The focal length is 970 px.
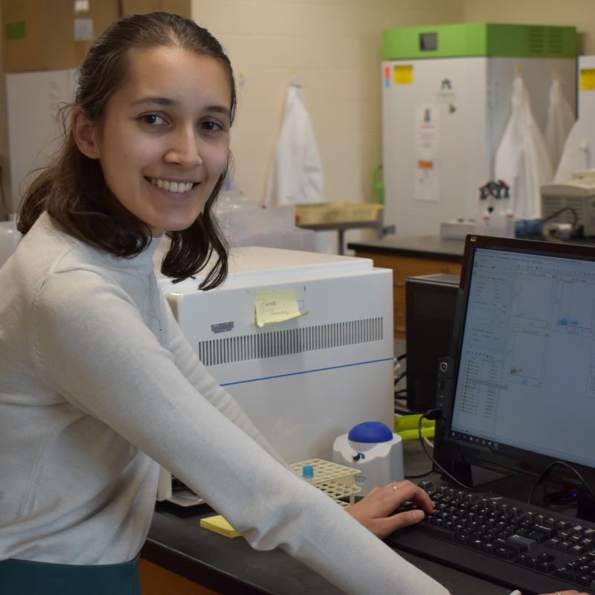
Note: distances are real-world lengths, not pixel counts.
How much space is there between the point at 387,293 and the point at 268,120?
409cm

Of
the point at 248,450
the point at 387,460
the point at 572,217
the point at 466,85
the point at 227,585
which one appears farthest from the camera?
the point at 466,85

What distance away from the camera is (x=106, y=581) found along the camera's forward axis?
113 cm

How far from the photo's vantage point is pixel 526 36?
224 inches

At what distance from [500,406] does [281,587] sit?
0.43 m

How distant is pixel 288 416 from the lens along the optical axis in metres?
1.60

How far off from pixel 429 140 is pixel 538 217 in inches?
32.4

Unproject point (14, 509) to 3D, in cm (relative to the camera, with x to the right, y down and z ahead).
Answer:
(-32, 24, 110)

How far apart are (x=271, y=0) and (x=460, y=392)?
15.0 feet

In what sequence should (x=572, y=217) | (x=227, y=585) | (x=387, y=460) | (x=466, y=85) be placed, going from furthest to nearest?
1. (x=466, y=85)
2. (x=572, y=217)
3. (x=387, y=460)
4. (x=227, y=585)

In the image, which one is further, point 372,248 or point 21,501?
point 372,248

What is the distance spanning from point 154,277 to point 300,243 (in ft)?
3.95

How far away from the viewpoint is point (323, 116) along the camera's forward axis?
19.4ft

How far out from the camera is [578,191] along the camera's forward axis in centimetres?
445

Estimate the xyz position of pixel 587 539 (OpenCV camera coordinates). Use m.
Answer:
(0.36, 0.30, 1.19)

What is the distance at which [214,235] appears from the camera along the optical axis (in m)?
1.39

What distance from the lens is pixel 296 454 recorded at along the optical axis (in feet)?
5.31

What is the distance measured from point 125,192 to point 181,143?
89 millimetres

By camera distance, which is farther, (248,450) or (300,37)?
(300,37)

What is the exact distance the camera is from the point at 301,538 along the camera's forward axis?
99 cm

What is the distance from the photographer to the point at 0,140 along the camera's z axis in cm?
484

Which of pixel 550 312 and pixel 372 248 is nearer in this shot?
pixel 550 312

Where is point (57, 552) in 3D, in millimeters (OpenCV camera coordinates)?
(-275, 292, 1110)
